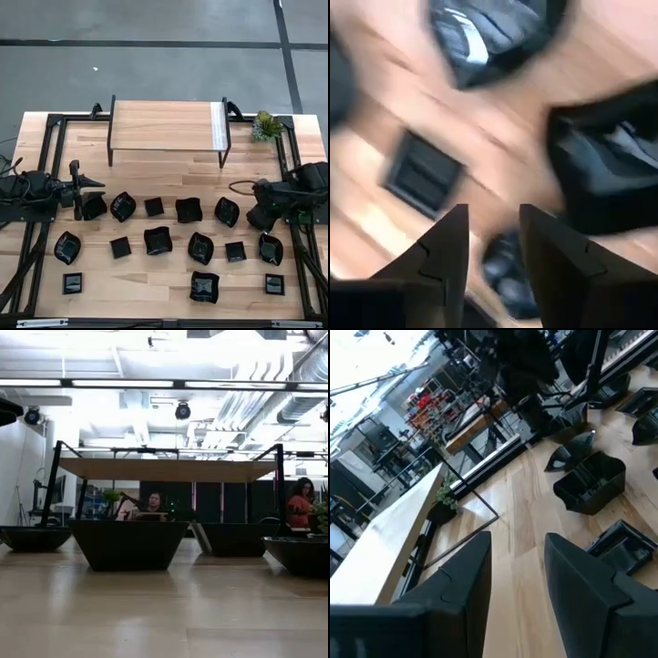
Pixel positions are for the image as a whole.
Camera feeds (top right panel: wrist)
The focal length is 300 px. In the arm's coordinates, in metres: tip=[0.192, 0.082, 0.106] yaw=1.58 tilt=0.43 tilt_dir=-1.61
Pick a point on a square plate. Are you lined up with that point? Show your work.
Square plate: at (637, 156)
Spot straight below the gripper: (552, 142)
Offset right in the picture ≈ 0.052 m
Offset up in the picture ≈ -0.001 m
Picture right, in the arm's axes = (cos(yaw), sin(yaw)) = (cos(1.58), sin(1.58)) = (-0.009, 1.000)
Picture up, in the arm's axes = (-sin(yaw), cos(yaw)) = (-1.000, -0.009)
Move = offset right × picture right + offset up × picture up = 0.052 × (-0.009, 1.000) + (-0.001) × (-1.000, -0.009) = (0.001, 0.052) m
Target = tip + move = (0.192, 0.082) + (0.001, 0.052) = (0.193, 0.134) m
Length of the move = √(0.001² + 0.052²) = 0.052 m
Lined up (within 0.02 m)? 0.052 ≥ 0.02, so no
